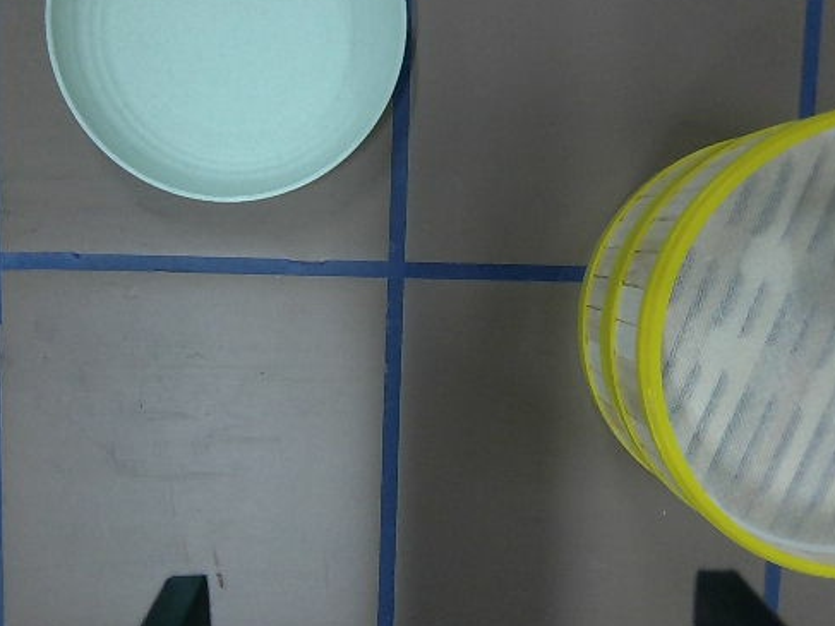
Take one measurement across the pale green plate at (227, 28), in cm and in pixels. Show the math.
Real span: about 19.8 cm
Opposite edges: (48, 46), (403, 46)
Apparent span = 403 - 48 = 355 px
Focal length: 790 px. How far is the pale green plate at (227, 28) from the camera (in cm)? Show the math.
Depth = focal length * real span / apparent span = 790 * 19.8 / 355 = 44.1 cm
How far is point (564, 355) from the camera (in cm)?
48.4
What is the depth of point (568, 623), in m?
0.50
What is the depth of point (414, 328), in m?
0.48
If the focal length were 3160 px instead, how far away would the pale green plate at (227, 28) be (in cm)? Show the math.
Depth = focal length * real span / apparent span = 3160 * 19.8 / 355 = 176.2 cm
